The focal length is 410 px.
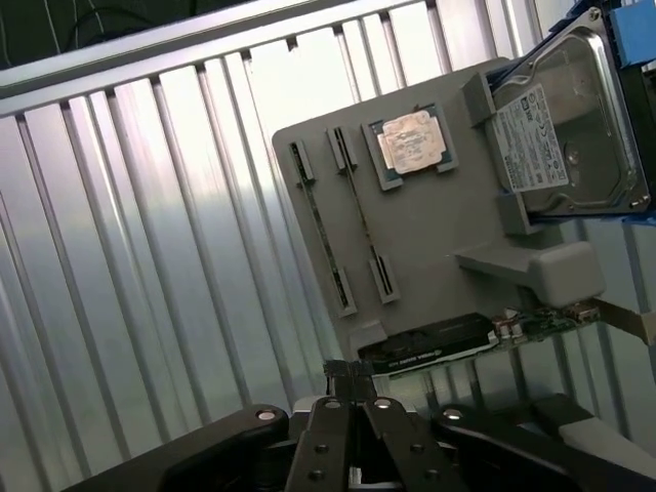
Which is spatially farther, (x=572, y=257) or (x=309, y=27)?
(x=309, y=27)

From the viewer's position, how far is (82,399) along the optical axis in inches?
13.97

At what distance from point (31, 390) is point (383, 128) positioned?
14.95 inches

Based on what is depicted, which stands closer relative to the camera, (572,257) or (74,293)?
(572,257)

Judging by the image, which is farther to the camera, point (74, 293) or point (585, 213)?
point (74, 293)

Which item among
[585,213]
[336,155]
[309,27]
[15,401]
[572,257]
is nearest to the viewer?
[572,257]

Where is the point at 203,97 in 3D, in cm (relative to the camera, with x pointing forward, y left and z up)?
(34.0, 10.5, 13.0)

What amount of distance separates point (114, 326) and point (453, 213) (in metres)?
0.307

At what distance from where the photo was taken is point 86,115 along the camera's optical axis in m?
0.340

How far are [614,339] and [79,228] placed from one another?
477mm

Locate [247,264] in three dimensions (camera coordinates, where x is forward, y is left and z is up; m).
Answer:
(0.347, 0.068, -0.012)

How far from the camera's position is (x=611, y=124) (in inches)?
7.56

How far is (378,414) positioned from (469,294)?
0.847 feet

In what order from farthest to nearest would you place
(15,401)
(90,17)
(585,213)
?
(90,17) → (15,401) → (585,213)

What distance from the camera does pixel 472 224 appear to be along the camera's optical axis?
0.334 meters

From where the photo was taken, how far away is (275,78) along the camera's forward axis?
1.107 ft

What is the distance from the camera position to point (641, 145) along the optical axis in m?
0.187

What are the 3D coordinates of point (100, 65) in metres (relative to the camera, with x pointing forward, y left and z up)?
(0.338, 0.191, 0.158)

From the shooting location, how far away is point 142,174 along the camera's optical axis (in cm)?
34.3

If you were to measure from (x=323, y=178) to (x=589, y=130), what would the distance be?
18.8cm

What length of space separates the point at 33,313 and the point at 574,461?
0.409 m

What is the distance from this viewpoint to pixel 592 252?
200 mm

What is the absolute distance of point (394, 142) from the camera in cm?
31.7
